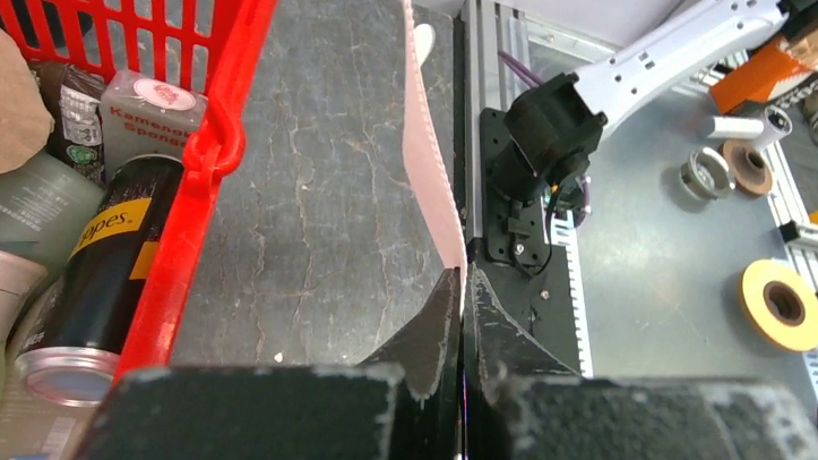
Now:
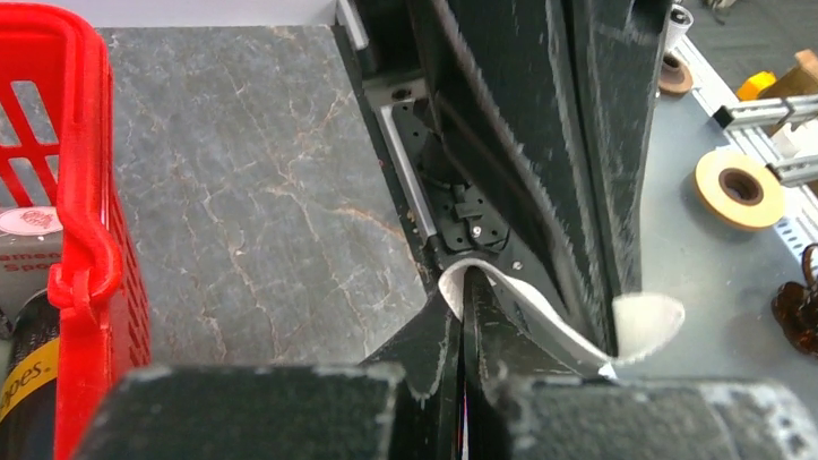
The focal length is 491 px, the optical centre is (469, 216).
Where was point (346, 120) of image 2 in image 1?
[437, 106]
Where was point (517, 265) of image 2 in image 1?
[545, 294]
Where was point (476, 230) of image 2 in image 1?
[519, 248]
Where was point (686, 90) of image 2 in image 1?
[762, 192]
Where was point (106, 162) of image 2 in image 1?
[255, 66]
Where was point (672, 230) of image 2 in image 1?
[701, 319]
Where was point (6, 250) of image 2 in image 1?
[132, 111]
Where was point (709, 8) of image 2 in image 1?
[810, 126]
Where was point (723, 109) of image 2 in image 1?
[792, 224]
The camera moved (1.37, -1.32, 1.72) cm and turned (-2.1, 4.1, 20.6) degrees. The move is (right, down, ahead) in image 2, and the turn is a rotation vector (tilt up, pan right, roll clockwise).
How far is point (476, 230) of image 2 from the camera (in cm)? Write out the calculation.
Match in image 1: (519, 248)
Lens distortion: small
Without the rotation = (519, 248) rotated by (2.1, -4.1, -20.6) degrees = (489, 217)
Shift in x = 489 − 476 = 13 px
Pixels from centre = 489 − 469 = 20 px
Depth = (focal length × move right − pixels from centre × move ahead) ÷ shift = (491 × 1.37 − 20 × 1.72) ÷ 13 = (672.67 − 34.4) ÷ 13 = 638.27 ÷ 13 = 49.1 cm
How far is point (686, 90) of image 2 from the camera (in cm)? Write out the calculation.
Match in image 1: (762, 192)
Lens distortion: small
Without the rotation = (762, 192) rotated by (2.1, -4.1, -20.6) degrees = (689, 83)
Shift in y = 83 − 90 = -7 px, too small to triangulate
Depth ≈ 73.9 cm
